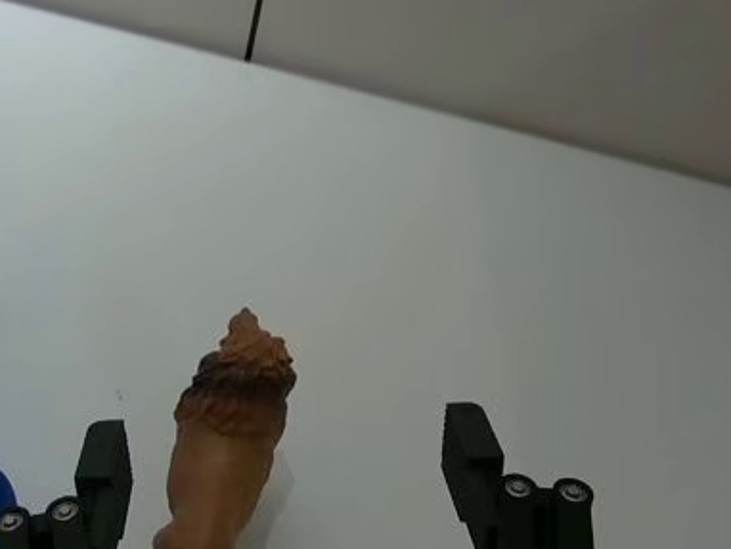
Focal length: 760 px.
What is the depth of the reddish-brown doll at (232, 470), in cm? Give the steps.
Actual span ≈ 3.0 cm
Endpoints: (173, 451), (266, 481)
Span in pixels = sqrt((266 - 173)^2 + (481 - 451)^2) = 98 px
Distance = focal length * actual span / span in pixels = 760 * 3.0 / 98 = 23.3 cm
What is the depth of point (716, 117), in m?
0.492
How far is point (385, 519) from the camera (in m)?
0.281
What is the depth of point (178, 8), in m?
0.514
